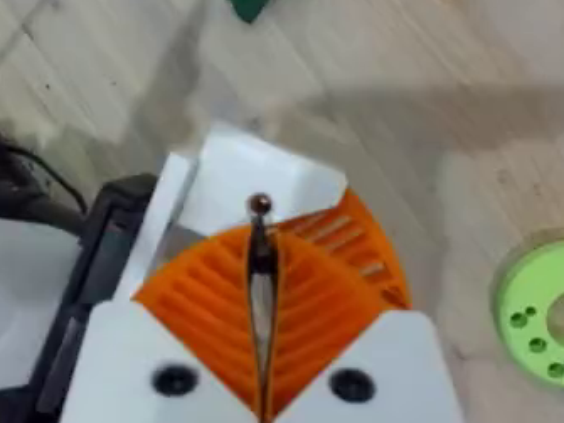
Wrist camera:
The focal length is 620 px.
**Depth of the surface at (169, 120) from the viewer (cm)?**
40.4 centimeters

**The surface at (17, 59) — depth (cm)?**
40.9 centimeters

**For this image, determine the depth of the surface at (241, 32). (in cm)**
39.1 centimeters

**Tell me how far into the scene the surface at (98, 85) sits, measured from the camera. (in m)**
0.406 meters

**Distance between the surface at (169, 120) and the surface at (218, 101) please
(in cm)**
3.5 centimeters

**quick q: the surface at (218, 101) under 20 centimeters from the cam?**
no

